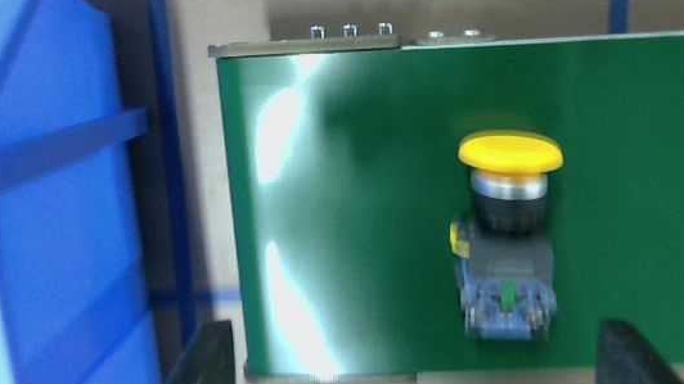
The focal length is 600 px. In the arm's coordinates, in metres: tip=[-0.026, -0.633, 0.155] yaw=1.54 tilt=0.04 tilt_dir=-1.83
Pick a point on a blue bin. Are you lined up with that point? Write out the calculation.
Blue bin: pixel (53, 292)
Spot straight below the gripper: (413, 226)
Offset right in the picture: about -0.147 m
Offset up in the picture: about -0.020 m
Picture right, in the arm's axes = (cos(yaw), sin(yaw)) = (cos(1.54), sin(1.54)) = (0.031, 1.000)
Picture up, in the arm's axes = (-sin(yaw), cos(yaw)) = (-1.000, 0.031)
Move = offset right * picture right + offset up * picture up = -0.147 * (0.031, 1.000) + (-0.020) * (-1.000, 0.031) = (0.015, -0.148) m
Goal = tip + move = (-0.026, -0.633) + (0.015, -0.148) = (-0.011, -0.781) m
Distance to move = sqrt(0.015^2 + (-0.148)^2) = 0.149 m
Lined up (within 0.02 m)? 0.149 >= 0.02, so no
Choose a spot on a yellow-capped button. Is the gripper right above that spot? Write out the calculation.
Yellow-capped button: pixel (507, 153)
Spot straight below the gripper: (413, 226)
Offset right in the picture: about 0.039 m
Offset up in the picture: about 0.032 m
Picture right, in the arm's axes = (cos(yaw), sin(yaw)) = (cos(1.54), sin(1.54)) = (0.031, 1.000)
Picture up, in the arm's axes = (-sin(yaw), cos(yaw)) = (-1.000, 0.031)
Move = offset right * picture right + offset up * picture up = 0.039 * (0.031, 1.000) + 0.032 * (-1.000, 0.031) = (-0.031, 0.040) m
Goal = tip + move = (-0.026, -0.633) + (-0.031, 0.040) = (-0.057, -0.593) m
Distance to move = sqrt((-0.031)^2 + 0.040^2) = 0.051 m
Lined up (within 0.02 m)? 0.051 >= 0.02, so no
